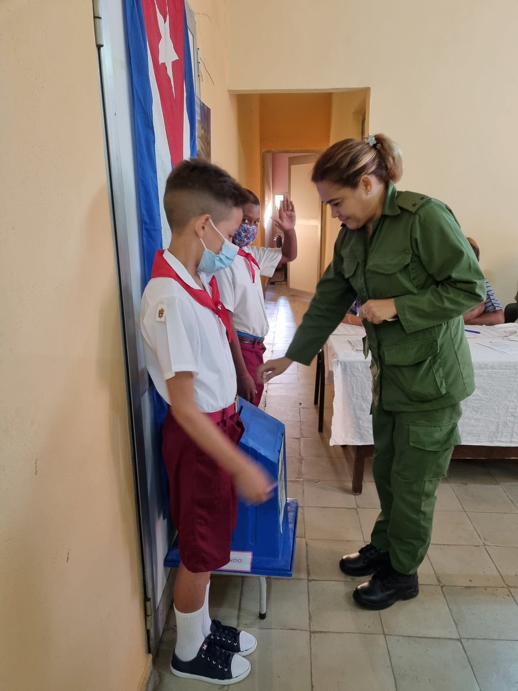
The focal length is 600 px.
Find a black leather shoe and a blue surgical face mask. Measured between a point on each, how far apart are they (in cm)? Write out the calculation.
Black leather shoe: at (386, 588), depth ≈ 215.7 cm
Blue surgical face mask: at (218, 258), depth ≈ 165.5 cm
Difference in the image plane ≈ 124.4 cm
Depth difference = 215.7 - 165.5 = 50.2 cm
Distance = √(difference in the image plane² + depth difference²) = √(124.4² + 50.2²) = 134.1 cm
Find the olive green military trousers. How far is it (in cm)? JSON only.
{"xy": [410, 479], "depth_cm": 202.0}
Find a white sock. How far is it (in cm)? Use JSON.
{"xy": [189, 634], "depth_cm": 185.2}
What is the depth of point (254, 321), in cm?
253.4
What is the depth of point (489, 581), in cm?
228.4
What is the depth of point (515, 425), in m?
2.79
